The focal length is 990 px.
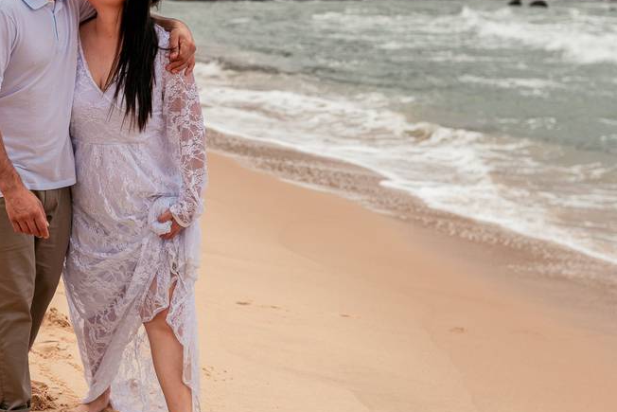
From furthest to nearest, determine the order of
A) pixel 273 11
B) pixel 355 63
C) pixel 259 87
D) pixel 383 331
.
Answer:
pixel 273 11, pixel 355 63, pixel 259 87, pixel 383 331

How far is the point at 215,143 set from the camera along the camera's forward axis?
10.1m

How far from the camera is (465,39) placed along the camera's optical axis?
25.3 m

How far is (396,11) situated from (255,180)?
96.0 ft

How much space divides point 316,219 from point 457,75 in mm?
10711

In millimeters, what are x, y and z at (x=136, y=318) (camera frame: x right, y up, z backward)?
(-587, -385, -3381)

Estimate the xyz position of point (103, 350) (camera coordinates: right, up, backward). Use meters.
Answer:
(-0.72, -0.51, -3.46)

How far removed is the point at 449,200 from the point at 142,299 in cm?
525

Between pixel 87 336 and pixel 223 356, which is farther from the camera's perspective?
pixel 223 356

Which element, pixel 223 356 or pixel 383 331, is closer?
pixel 223 356

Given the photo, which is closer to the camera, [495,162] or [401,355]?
[401,355]

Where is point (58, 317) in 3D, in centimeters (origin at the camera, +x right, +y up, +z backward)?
(-110, -49, -432)

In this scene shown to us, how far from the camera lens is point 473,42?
24615 millimetres

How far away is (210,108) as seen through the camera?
12452 millimetres

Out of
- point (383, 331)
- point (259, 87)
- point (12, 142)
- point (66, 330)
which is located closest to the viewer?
point (12, 142)

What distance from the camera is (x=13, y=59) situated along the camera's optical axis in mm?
2940

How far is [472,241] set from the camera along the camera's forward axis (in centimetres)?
713

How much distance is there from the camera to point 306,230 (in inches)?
279

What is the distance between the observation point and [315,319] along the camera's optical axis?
5.12 metres

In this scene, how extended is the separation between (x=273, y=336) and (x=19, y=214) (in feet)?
6.64

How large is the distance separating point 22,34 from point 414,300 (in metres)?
3.39

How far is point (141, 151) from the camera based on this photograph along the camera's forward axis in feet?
10.7

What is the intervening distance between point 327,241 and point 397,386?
2.54m
